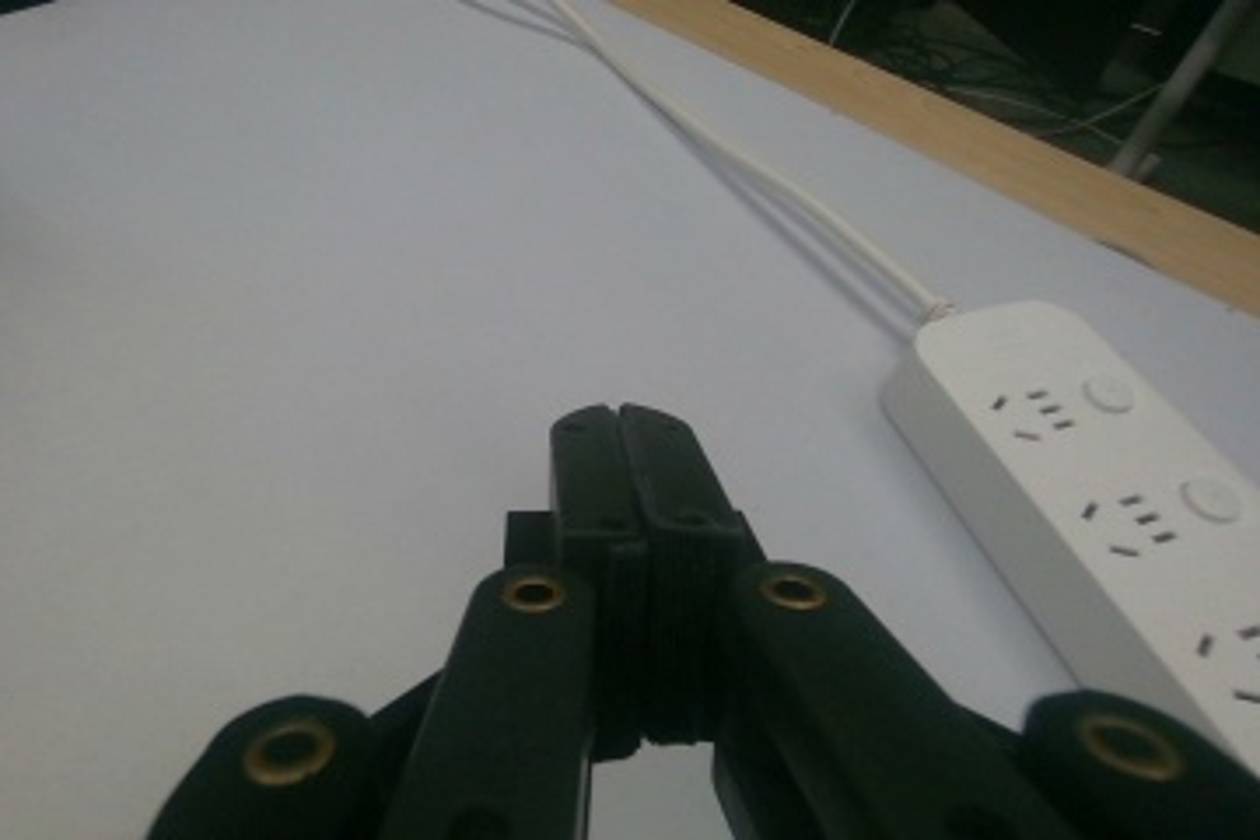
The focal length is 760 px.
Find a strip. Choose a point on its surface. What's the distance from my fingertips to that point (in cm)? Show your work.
Where the fingertips would meet: at (591, 463), depth ~ 11.2 cm
Strip: at (1121, 509), depth ~ 21.6 cm
Forward = object depth - fingertip depth = 21.6 - 11.2 = 10.4 cm
Right of the fingertips ~ 16.1 cm
Down from the fingertips ~ 1.9 cm
Distance = sqrt(forward**2 + right**2 + down**2) = sqrt(10.4**2 + 16.1**2 + 1.9**2) = 19.3 cm
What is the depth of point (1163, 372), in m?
0.290
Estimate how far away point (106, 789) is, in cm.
19.7
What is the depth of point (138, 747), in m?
0.203
